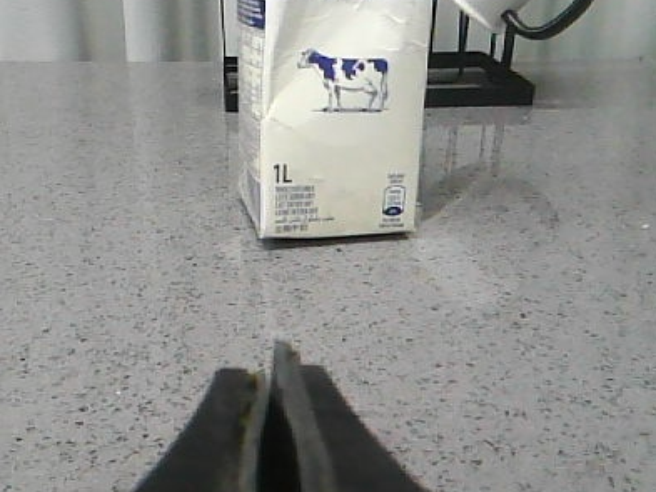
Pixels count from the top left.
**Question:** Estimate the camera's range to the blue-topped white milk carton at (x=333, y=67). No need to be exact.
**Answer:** 34 centimeters.

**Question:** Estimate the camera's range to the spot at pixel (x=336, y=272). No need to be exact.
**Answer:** 35 centimeters.

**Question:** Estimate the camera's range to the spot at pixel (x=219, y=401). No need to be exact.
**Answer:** 11 centimeters.

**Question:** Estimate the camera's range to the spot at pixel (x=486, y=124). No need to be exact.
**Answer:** 56 centimeters.

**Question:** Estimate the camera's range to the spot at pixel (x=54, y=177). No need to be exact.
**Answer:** 45 centimeters.

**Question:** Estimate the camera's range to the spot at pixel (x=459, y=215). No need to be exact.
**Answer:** 41 centimeters.

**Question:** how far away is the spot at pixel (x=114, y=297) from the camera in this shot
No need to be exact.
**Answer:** 32 centimeters.

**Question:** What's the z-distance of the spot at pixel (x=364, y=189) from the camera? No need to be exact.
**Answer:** 36 centimeters.

